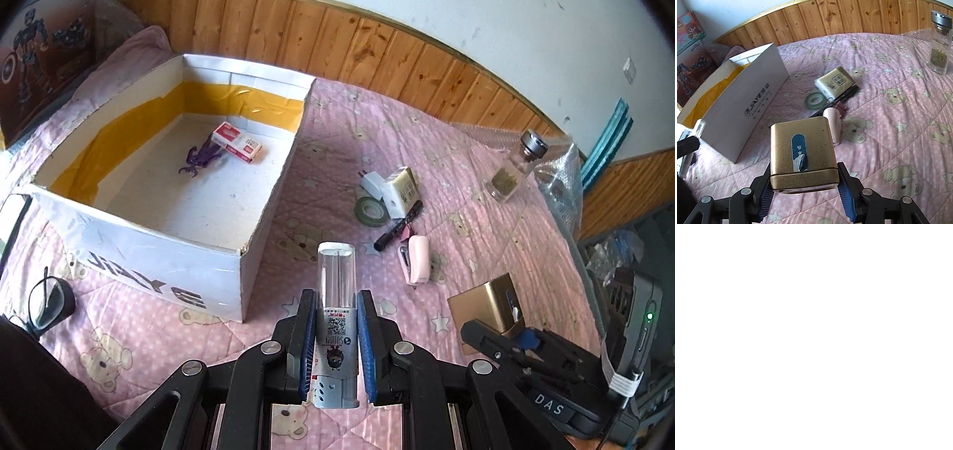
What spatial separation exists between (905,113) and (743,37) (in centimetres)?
92.9

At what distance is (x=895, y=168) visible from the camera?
0.559 feet

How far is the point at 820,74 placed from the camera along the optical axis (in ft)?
1.251

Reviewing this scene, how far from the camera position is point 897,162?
176mm

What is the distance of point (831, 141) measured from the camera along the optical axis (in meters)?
0.096

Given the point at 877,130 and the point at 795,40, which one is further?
the point at 795,40

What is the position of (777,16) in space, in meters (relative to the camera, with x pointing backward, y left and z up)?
(-0.589, 0.181, 0.504)

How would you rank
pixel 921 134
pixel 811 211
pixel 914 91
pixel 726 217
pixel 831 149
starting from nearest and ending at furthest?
pixel 726 217 < pixel 831 149 < pixel 811 211 < pixel 921 134 < pixel 914 91

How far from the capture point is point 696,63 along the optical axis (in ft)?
2.189

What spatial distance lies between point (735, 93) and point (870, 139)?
262mm

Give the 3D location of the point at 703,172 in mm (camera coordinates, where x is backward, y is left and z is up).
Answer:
(-248, 281, -145)

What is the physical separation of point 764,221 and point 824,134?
0.593 ft

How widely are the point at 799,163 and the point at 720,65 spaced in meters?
1.092

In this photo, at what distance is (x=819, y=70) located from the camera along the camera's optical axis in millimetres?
400

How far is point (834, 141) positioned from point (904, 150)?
0.386ft

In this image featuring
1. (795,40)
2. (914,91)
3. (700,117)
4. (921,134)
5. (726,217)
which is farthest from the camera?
(795,40)

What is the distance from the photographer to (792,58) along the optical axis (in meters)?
0.524

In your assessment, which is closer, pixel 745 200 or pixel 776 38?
pixel 745 200

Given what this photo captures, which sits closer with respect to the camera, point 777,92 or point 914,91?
point 914,91

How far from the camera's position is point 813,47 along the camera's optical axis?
0.558m

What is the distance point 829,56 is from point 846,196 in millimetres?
454

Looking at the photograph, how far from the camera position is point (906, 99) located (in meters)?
0.251

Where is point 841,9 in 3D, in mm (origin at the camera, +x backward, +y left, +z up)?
(-504, -127, 466)
